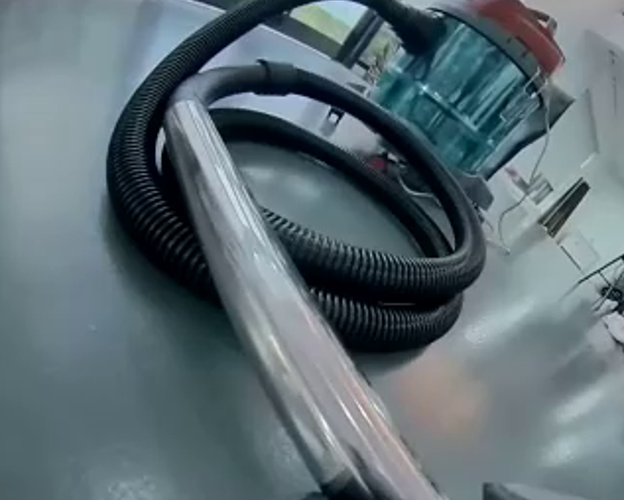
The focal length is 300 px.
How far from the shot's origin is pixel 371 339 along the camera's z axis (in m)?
0.218

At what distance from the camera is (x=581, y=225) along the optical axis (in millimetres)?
5272

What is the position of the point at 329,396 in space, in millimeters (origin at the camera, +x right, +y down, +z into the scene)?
(4, 51, 96)

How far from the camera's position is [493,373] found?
11.02 inches

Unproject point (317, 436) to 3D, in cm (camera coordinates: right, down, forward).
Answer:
(-0.1, 6.4, 9.1)

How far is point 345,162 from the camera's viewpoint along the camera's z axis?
1.569 ft

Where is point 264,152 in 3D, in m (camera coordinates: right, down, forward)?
(-0.066, -0.133, 0.434)

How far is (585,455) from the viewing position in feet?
0.750

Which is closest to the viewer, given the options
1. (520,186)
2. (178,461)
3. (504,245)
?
(178,461)

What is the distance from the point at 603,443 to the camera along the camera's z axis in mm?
268

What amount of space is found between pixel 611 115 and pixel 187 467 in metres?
6.974

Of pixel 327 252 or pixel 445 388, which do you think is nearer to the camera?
pixel 327 252

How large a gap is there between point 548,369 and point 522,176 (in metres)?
5.987

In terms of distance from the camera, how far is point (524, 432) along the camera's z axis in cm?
22.3

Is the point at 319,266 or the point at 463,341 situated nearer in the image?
the point at 319,266

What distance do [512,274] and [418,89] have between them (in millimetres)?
468

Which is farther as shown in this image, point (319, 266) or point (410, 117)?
point (410, 117)

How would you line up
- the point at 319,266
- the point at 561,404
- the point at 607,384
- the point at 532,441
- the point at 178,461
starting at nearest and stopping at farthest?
the point at 178,461 < the point at 319,266 < the point at 532,441 < the point at 561,404 < the point at 607,384

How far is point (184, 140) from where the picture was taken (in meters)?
0.184

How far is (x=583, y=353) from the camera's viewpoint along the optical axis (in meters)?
0.533

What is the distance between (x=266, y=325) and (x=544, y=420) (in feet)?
1.231

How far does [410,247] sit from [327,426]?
353 mm

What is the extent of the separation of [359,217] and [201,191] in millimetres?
272
